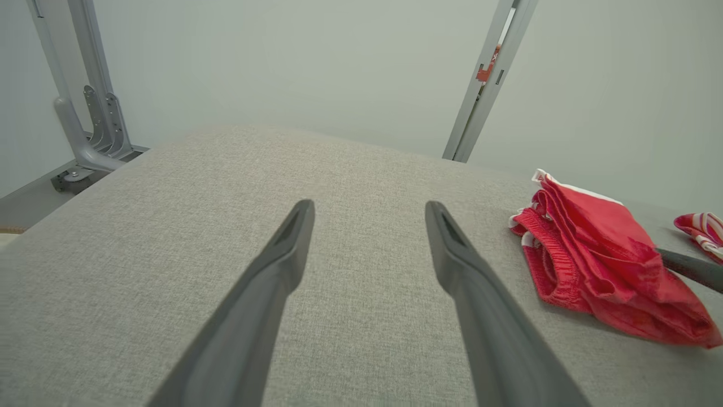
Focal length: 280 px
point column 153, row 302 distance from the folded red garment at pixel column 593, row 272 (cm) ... 34
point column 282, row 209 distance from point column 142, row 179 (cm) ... 17
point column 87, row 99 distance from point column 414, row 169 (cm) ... 98
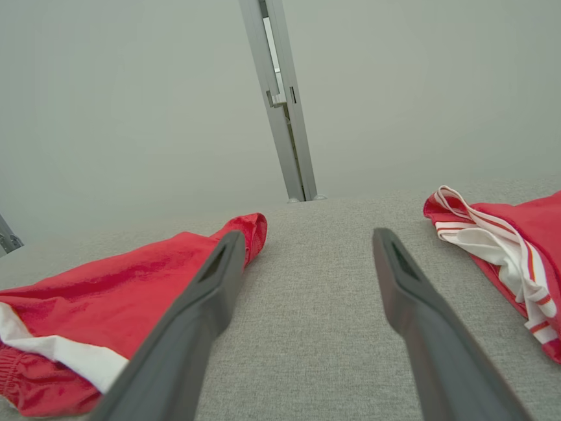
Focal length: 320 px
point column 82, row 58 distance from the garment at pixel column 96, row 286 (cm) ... 67
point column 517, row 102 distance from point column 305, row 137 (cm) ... 44
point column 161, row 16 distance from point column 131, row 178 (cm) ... 42
